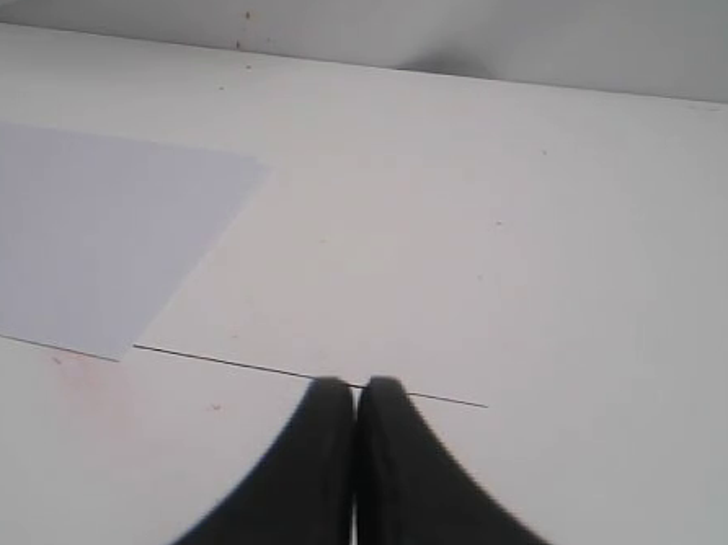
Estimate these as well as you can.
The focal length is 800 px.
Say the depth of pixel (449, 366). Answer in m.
about 0.39 m
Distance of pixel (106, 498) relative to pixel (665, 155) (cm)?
about 44 cm
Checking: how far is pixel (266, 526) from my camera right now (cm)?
about 8 cm
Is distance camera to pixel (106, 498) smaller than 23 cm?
no
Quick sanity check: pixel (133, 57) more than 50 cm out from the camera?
yes
